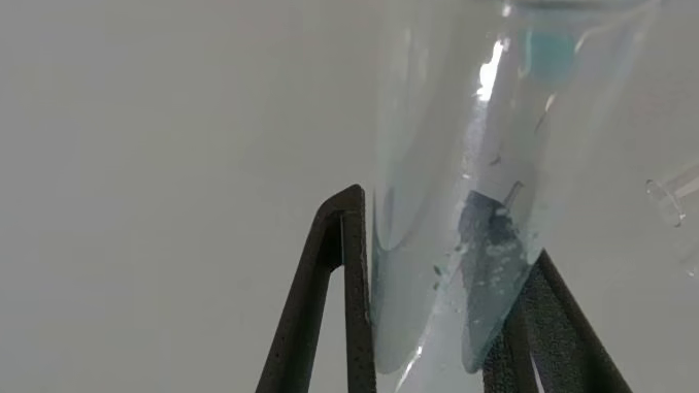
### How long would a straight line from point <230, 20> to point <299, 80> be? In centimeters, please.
5 cm

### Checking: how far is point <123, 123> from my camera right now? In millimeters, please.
376 mm

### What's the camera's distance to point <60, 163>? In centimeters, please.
38 cm

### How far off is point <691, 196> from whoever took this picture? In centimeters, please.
34 cm

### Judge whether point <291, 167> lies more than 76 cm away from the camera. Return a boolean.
false

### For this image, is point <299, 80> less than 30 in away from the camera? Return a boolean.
true

